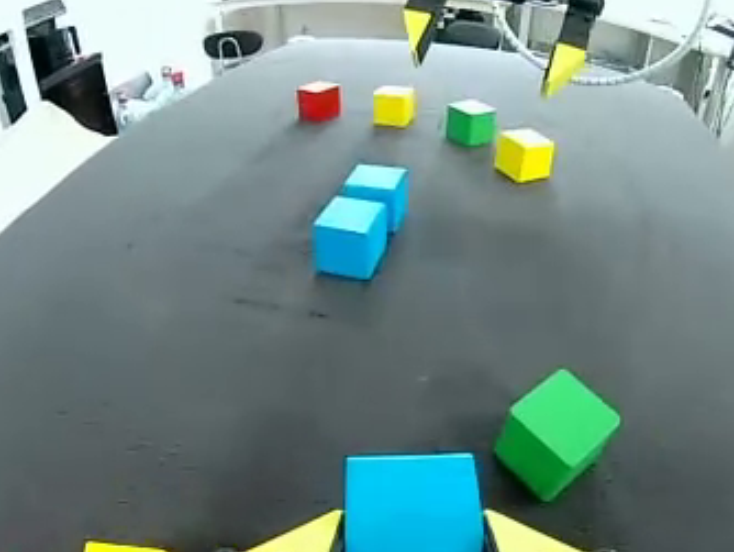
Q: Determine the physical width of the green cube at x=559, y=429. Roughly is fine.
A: 4 centimetres
